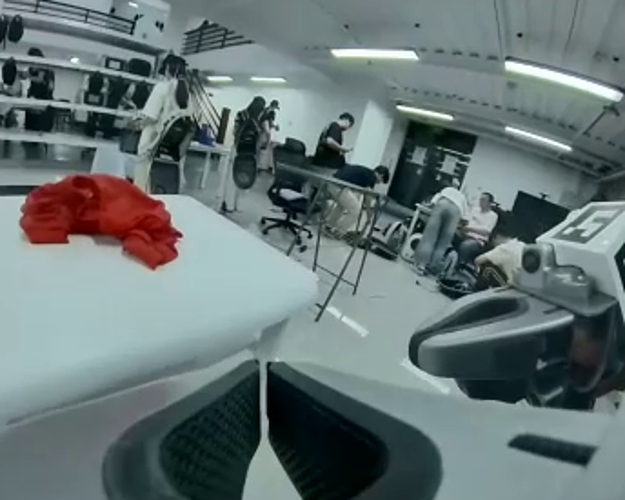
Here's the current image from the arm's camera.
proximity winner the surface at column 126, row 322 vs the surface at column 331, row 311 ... The surface at column 126, row 322
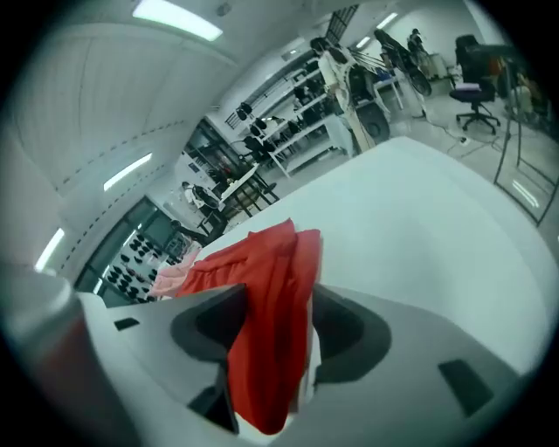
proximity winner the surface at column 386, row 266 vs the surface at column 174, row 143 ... The surface at column 386, row 266
